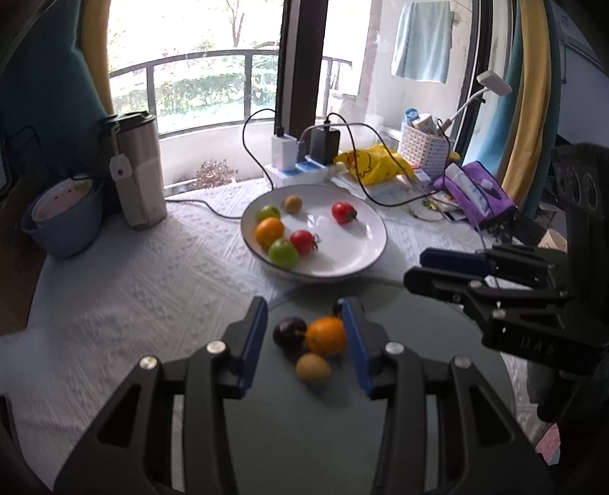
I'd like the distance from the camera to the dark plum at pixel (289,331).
about 17.2 cm
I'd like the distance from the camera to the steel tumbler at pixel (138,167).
about 22.4 cm
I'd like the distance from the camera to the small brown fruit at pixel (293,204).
about 31.6 cm
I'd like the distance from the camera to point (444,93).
about 115.1 cm
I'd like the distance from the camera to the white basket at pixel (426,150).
about 39.5 cm
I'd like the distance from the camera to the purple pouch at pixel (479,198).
about 34.3 cm
